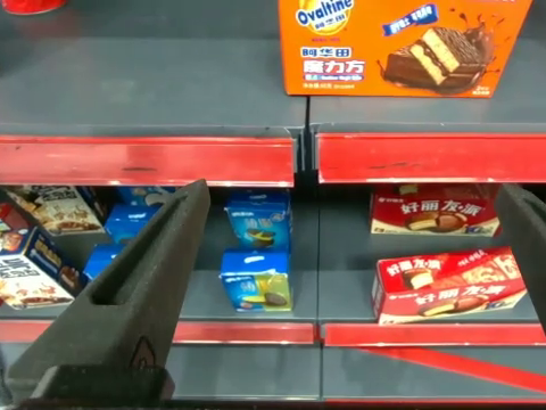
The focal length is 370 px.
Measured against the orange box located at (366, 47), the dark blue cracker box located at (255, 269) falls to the left in the image.
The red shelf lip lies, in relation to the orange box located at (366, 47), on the left side of it in the image.
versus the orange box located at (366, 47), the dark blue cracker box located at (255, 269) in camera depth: farther
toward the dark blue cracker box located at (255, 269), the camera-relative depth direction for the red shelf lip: farther
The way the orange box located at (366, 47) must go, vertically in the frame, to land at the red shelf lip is down.
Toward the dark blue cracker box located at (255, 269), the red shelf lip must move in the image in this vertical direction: down.
